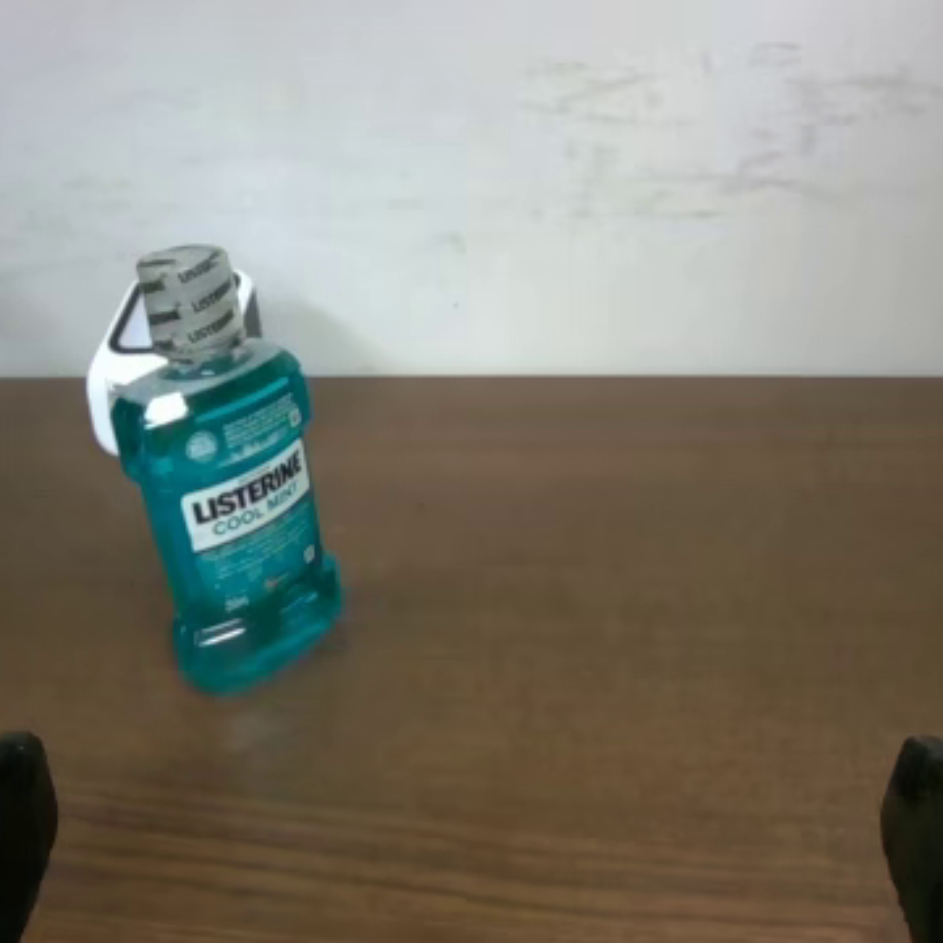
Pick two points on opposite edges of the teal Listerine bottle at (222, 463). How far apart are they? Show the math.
Real size ≈ 17.4 cm
Opposite edges: (174, 251), (271, 674)
Apparent size = √((271 − 174)² + (674 − 251)²) = 434 px
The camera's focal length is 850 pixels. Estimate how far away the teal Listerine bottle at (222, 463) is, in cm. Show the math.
Distance from the camera = focal length × real size / apparent size = 850 × 17.4 / 434 = 34.1 cm
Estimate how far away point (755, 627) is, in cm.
37.2
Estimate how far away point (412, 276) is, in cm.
61.3
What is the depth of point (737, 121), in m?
0.539
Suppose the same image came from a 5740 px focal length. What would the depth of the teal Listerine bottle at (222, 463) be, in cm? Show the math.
Distance from the camera = focal length × real size / apparent size = 5740 × 17.4 / 434 = 230.1 cm
